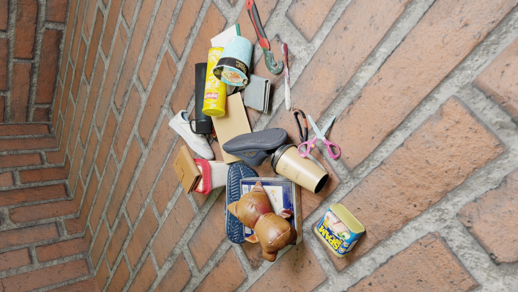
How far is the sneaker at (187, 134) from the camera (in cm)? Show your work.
Edges: (174, 115), (214, 157)
Real size parallel to the image plane ≈ 21.2 cm
Apparent size = √((214 − 174)² + (157 − 115)²) = 58 px
Focal length ≈ 370 px
Distance = focal length × real size / apparent size = 370 × 21.2 / 58 = 135.2 cm
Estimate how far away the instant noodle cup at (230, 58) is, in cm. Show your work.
Edges: (234, 35), (234, 86)
Real size parallel to the image plane ≈ 15.2 cm
Apparent size = 86 − 35 = 51 px
Distance = focal length × real size / apparent size = 370 × 15.2 / 51 = 110.3 cm
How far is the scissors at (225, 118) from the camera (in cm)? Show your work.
Edges: (228, 96), (221, 145)
Real size parallel to the image plane ≈ 16.8 cm
Apparent size = √((228 − 221)² + (145 − 96)²) = 49 px
Distance = focal length × real size / apparent size = 370 × 16.8 / 49 = 126.9 cm
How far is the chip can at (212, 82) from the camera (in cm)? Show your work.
Edges: (216, 47), (213, 116)
Real size parallel to the image plane ≈ 22.2 cm
Apparent size = √((216 − 213)² + (116 − 47)²) = 69 px
Distance = focal length × real size / apparent size = 370 × 22.2 / 69 = 119.0 cm
